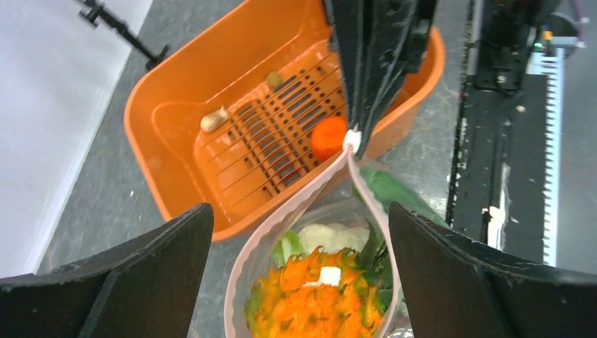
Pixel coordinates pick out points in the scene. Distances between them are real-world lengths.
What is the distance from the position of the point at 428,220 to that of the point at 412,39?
0.479 feet

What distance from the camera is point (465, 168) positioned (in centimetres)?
44.8

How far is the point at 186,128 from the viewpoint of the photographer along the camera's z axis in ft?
1.710

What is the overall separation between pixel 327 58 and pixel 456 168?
28.6cm

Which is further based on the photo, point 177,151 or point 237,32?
point 177,151

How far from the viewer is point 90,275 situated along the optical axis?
2.66 inches

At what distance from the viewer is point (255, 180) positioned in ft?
1.646

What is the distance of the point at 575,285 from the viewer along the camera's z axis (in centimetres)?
4.7

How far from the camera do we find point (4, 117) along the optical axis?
0.524m

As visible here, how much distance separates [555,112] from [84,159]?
0.857 m

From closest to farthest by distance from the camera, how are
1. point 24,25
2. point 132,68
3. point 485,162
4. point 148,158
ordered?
point 148,158
point 485,162
point 24,25
point 132,68

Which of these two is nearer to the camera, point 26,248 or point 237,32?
point 237,32

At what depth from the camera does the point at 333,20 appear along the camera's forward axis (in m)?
0.187

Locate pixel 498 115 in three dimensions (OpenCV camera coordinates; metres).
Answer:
(0.297, -0.084, 0.458)

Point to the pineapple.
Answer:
(317, 303)

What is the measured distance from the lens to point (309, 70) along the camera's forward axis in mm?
544

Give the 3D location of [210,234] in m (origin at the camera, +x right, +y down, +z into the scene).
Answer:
(-0.045, 0.031, 0.145)

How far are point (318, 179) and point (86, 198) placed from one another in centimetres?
59.1
